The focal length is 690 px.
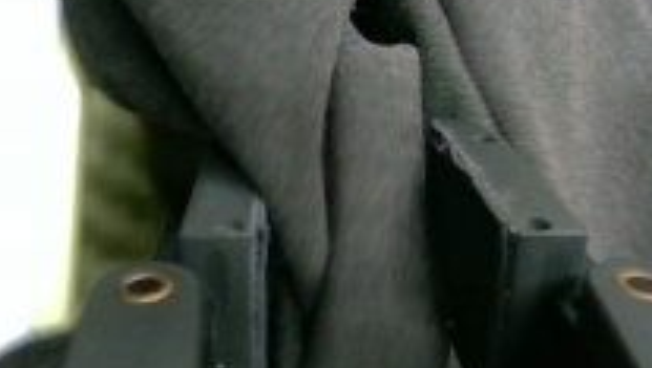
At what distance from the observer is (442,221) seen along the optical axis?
0.305 feet

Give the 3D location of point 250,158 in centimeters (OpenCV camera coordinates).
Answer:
(-1.0, -0.3, 8.8)

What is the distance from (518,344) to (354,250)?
0.023 metres

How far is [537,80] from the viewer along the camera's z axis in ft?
0.404

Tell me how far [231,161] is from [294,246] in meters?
0.016

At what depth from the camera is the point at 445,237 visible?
0.302 feet

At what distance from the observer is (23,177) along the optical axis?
177 millimetres

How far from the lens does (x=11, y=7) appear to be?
18.4cm

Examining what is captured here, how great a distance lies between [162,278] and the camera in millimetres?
72

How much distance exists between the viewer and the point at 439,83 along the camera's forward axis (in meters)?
0.111

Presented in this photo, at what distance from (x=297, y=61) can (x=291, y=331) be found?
0.035 m

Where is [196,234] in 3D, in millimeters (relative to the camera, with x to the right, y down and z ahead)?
(-15, 6, 77)

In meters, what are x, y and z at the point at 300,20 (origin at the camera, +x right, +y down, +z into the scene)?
(-0.003, -0.022, 0.089)

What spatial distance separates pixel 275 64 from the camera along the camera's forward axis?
88 mm

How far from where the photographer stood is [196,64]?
0.283 ft

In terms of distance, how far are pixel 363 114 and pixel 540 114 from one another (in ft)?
0.131

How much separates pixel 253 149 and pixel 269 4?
0.062 feet
